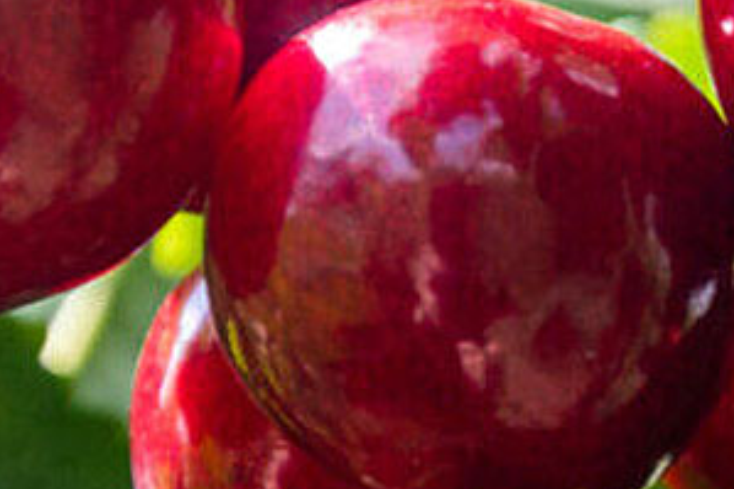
Prompt: Teleop here, how wide is the dark red cherry @ <482, 254> so I can set the jaws in metres?
Response: about 0.024 m

Prompt: What's the z-distance of the dark red cherry @ <482, 254> from the camera in metres?
Response: about 0.167 m

